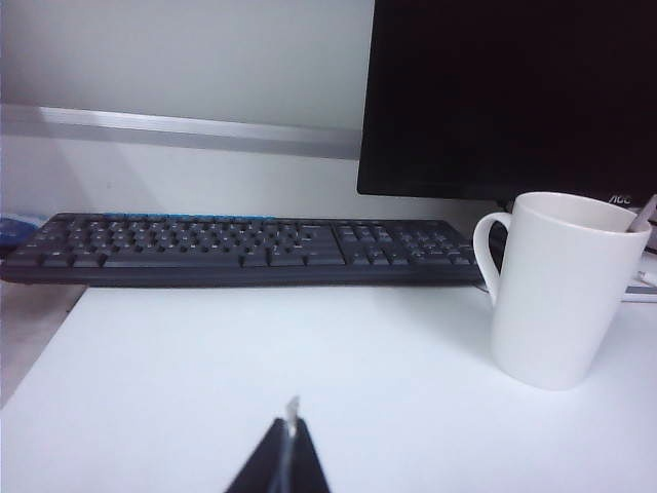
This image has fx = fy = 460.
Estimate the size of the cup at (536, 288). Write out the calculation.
Physical span ≈ 13.8 cm
Endpoints: (499, 366), (581, 197)
Span in the image = √((581 - 499)² + (366 - 197)²) = 188 px
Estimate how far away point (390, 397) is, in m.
0.31
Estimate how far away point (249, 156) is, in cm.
60.3
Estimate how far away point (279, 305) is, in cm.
39.8
